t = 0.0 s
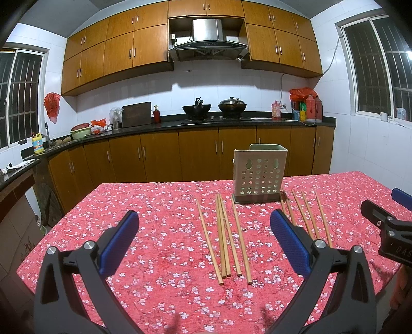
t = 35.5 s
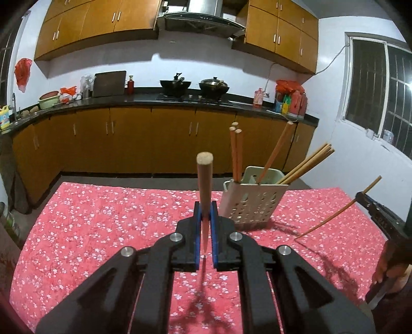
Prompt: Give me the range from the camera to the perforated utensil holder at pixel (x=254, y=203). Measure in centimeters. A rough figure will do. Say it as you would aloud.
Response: Thirty-one centimetres

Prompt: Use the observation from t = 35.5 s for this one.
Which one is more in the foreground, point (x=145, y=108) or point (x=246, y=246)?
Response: Point (x=246, y=246)

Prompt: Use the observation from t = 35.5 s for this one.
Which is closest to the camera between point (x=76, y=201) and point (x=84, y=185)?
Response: Point (x=76, y=201)

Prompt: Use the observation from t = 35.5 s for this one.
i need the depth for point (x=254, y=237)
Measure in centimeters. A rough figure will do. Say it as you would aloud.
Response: Thirty-four centimetres

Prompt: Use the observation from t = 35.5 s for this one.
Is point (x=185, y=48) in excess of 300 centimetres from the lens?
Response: Nope

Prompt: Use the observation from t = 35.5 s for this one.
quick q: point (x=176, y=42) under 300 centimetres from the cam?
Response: Yep

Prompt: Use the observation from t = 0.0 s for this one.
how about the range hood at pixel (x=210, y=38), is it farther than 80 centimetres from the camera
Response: Yep

